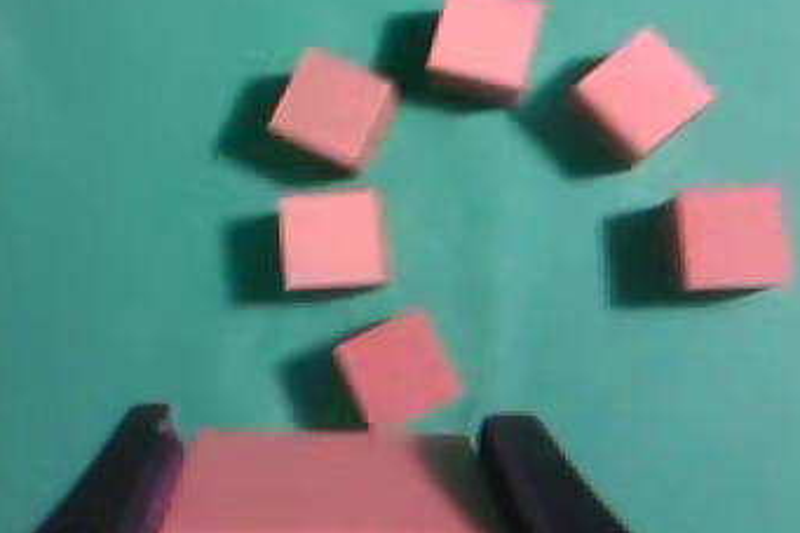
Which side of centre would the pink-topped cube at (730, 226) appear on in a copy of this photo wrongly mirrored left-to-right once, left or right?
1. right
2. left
2. left
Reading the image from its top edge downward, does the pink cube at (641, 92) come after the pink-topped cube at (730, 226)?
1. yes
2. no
2. no
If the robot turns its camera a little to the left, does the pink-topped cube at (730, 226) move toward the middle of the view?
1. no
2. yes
1. no
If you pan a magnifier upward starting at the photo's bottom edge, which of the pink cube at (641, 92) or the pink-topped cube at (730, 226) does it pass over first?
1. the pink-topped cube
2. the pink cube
1. the pink-topped cube
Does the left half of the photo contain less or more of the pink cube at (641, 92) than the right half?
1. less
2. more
1. less
